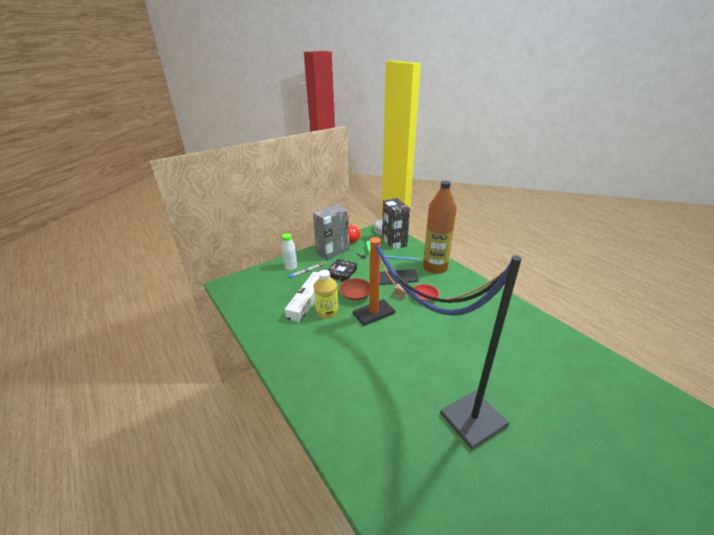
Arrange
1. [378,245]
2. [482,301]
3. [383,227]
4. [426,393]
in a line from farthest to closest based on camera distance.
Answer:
[383,227]
[378,245]
[426,393]
[482,301]

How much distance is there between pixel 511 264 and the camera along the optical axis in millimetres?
578

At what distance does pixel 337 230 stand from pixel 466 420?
2.508 feet

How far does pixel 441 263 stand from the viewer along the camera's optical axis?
4.093 feet

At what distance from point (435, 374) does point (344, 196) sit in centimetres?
109.9

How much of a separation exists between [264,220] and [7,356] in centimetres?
173.9

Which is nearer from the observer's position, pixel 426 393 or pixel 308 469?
pixel 426 393

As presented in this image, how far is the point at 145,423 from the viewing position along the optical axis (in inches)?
66.66

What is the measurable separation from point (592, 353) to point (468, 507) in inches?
21.60

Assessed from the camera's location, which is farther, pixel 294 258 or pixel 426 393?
pixel 294 258

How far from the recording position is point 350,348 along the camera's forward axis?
98.9 cm

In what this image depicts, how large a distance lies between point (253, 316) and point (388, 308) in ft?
1.318

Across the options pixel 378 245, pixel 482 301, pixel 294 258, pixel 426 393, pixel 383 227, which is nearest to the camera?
pixel 482 301

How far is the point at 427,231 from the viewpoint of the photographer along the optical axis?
47.77 inches

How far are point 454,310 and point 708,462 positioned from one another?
0.571 metres

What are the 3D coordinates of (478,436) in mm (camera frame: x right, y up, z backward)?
(249, -346, -760)

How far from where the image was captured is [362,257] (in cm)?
136.0

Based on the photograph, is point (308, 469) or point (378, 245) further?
point (308, 469)

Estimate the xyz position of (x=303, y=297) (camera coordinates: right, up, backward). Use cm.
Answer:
(-16.1, -8.9, -111.0)

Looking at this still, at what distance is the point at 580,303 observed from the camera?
2364 mm

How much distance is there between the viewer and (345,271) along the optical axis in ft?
4.074

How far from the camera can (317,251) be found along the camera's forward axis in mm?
1381

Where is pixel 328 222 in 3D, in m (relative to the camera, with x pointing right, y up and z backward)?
(-0.097, 0.155, -1.277)
